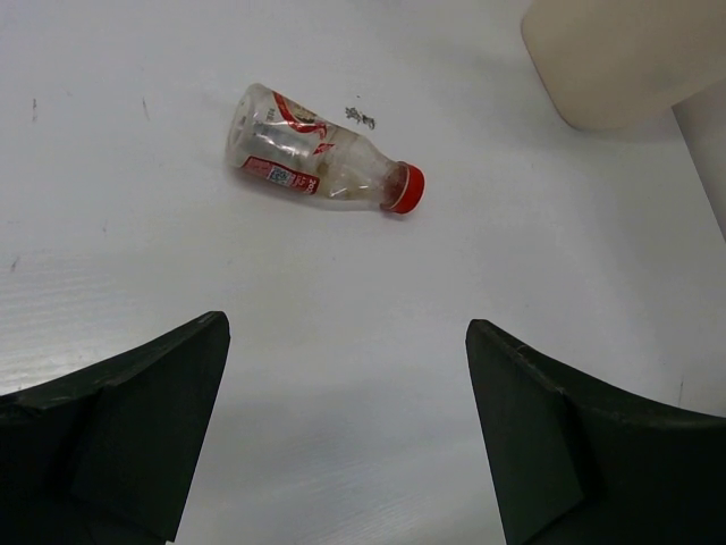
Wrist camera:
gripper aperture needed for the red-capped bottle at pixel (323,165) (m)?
about 0.052 m
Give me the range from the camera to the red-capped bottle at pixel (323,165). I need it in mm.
about 310 mm
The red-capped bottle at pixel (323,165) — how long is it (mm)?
about 150 mm
